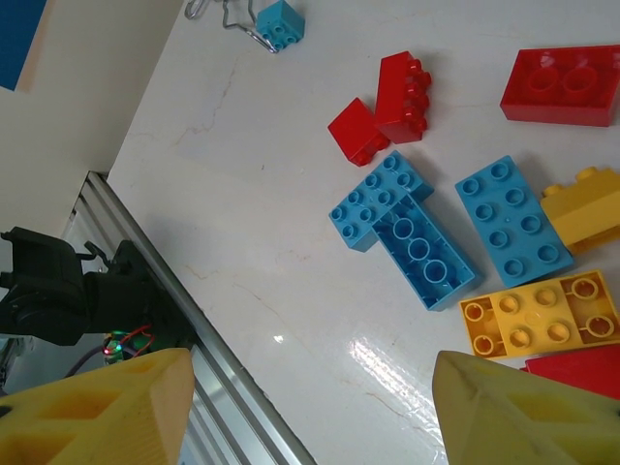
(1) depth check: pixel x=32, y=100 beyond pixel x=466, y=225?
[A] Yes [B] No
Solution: [A] Yes
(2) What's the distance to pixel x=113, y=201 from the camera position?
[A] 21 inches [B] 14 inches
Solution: [A] 21 inches
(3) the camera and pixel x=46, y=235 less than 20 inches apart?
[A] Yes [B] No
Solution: [A] Yes
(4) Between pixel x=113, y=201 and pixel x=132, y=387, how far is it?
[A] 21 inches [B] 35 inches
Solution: [A] 21 inches
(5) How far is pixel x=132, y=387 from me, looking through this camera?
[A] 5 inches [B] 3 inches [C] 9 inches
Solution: [B] 3 inches
